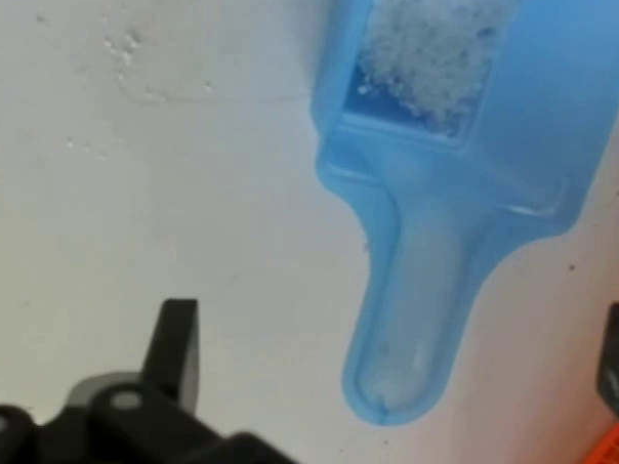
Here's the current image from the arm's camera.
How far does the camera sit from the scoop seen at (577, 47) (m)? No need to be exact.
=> 0.21 m, roughly.
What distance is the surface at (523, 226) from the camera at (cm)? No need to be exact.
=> Roughly 22 cm from the viewpoint.
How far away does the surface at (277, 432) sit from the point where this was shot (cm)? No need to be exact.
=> Its depth is about 22 cm.
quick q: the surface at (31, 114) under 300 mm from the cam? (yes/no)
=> yes
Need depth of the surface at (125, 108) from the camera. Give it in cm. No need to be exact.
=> The depth is 18 cm.
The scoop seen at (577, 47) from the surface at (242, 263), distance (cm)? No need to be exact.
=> Just about 11 cm.
